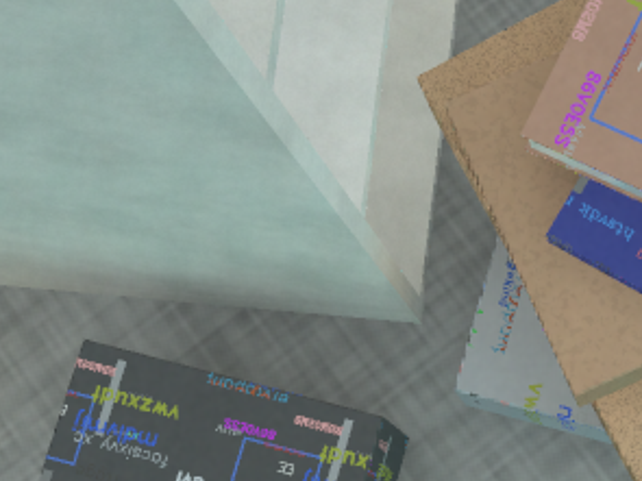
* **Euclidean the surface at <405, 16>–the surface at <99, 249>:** 19 centimetres
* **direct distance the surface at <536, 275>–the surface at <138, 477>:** 18 centimetres
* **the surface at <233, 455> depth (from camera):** 74 centimetres
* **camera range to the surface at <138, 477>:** 75 centimetres
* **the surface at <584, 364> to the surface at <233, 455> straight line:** 15 centimetres
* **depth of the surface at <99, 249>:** 73 centimetres
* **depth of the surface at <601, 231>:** 66 centimetres
